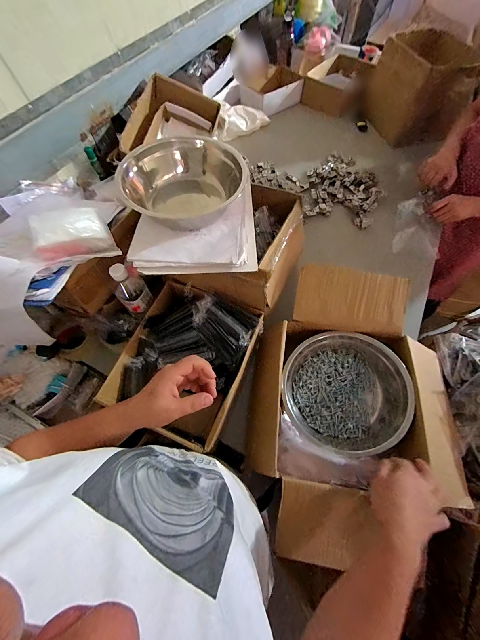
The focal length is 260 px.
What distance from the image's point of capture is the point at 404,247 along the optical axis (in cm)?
78.9

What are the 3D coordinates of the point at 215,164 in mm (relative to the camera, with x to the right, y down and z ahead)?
(-51, -322, 535)

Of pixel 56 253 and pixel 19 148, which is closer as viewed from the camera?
pixel 56 253

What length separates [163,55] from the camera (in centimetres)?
77.5

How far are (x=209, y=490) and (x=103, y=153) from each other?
2.811 feet

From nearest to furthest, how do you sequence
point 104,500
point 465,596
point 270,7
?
point 104,500, point 465,596, point 270,7

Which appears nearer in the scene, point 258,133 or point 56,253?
point 56,253

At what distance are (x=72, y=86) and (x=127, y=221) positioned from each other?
0.350m

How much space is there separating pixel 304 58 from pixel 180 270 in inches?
52.40

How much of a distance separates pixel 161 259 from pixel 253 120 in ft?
2.991

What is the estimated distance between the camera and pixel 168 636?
185mm

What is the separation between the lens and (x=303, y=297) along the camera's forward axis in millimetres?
558

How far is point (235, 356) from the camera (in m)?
0.573

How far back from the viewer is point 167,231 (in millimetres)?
515

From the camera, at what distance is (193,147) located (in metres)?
0.541

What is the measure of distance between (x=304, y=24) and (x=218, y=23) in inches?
30.38

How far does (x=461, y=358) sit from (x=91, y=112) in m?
1.080

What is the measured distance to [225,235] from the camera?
51.6cm

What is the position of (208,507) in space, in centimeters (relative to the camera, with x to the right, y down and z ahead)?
(-3.6, 21.4, 29.4)

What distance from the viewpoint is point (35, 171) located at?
0.607 meters

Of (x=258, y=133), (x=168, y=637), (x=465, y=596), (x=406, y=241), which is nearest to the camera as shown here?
(x=168, y=637)

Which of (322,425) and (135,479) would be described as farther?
(322,425)

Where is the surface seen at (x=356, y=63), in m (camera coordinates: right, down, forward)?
(0.533, -1.171, 1.181)
